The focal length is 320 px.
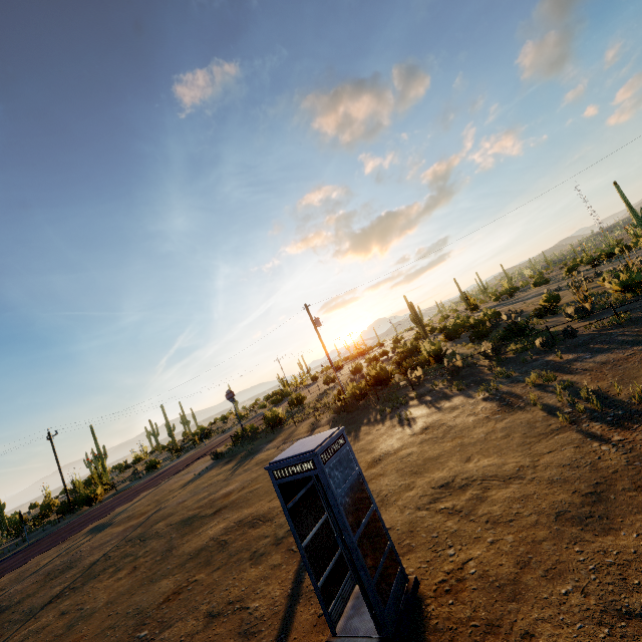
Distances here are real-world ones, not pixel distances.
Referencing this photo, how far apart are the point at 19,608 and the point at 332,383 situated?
39.2m

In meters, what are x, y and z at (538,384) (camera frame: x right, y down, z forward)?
(7.87, 2.31, 11.62)

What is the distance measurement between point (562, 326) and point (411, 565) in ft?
63.3

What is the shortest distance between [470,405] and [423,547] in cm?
777

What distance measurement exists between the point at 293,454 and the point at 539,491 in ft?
15.8

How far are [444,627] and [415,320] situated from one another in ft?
172

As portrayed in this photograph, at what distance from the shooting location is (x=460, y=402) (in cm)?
1343

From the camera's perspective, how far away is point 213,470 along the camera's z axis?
21.5 m

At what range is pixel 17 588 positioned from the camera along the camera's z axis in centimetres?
1413

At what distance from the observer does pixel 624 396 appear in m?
8.14

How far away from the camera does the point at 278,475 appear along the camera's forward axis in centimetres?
492

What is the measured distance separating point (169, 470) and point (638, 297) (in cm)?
3828

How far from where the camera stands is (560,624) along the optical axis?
365 cm

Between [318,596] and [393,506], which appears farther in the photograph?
[393,506]

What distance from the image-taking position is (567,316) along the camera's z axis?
20.0 metres

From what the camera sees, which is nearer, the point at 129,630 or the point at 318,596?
the point at 318,596

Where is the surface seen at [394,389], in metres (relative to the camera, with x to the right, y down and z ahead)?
(4.73, 4.41, 20.59)

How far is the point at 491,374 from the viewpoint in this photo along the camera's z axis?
51.4ft

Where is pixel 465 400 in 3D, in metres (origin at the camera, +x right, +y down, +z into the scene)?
(6.06, 3.33, 13.42)

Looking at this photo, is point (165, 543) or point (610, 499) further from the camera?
point (165, 543)

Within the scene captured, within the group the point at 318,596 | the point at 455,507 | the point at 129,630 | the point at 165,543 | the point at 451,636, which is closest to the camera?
the point at 451,636

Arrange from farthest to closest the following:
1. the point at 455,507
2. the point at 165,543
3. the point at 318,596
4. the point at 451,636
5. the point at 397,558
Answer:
1. the point at 165,543
2. the point at 455,507
3. the point at 397,558
4. the point at 318,596
5. the point at 451,636

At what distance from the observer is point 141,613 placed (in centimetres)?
793
